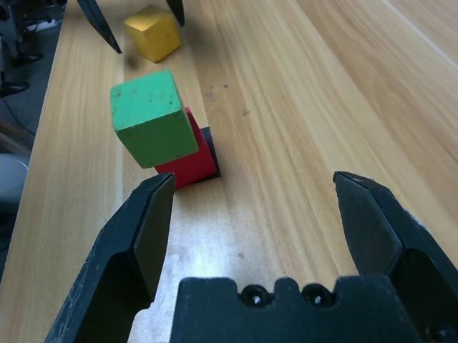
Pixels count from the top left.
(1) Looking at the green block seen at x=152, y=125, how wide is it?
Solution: Approximately 41 mm.
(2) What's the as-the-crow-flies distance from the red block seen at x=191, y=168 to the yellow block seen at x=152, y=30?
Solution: Around 172 mm.
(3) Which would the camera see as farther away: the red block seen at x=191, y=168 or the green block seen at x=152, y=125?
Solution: It's the red block.
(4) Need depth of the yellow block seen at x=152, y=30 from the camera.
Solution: Depth: 288 mm.
